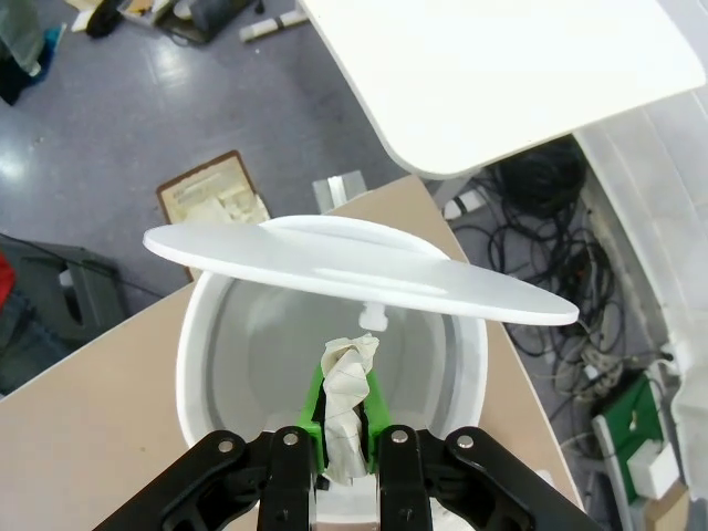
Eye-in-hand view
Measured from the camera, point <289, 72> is 128 centimeters away.
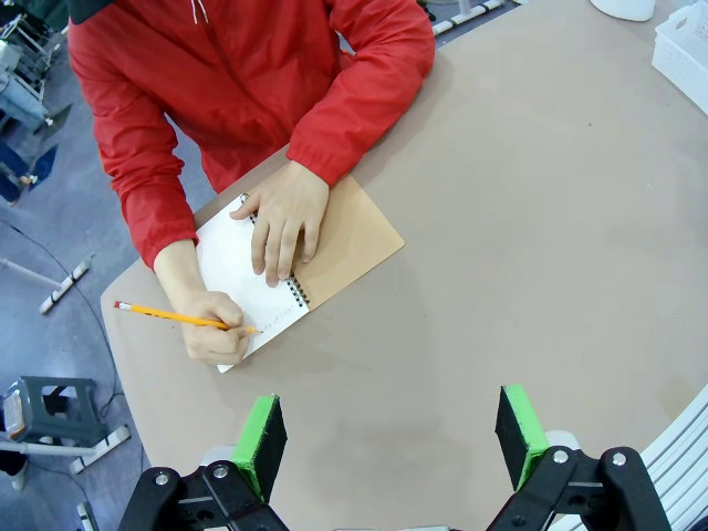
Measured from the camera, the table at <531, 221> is 43 centimeters away.
